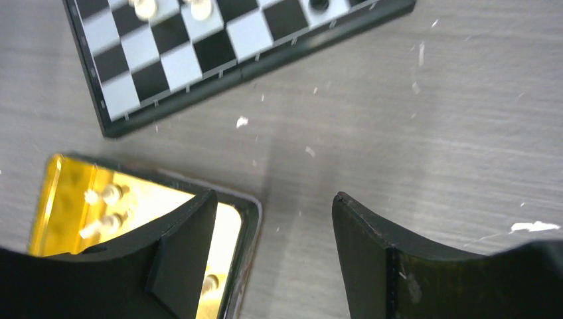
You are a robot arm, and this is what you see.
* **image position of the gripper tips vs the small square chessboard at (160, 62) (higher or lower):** lower
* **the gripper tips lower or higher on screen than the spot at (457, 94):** lower
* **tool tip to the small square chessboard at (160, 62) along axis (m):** 0.145
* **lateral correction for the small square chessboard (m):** 0.099 to the left
